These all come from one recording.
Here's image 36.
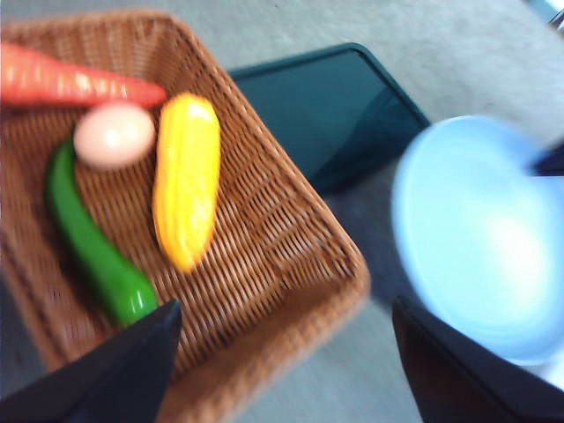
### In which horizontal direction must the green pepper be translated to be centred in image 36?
Right.

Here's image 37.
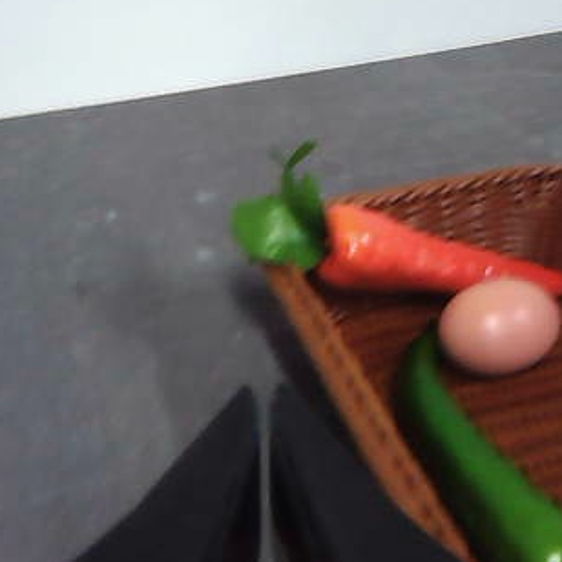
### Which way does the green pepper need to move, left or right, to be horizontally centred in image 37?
Left.

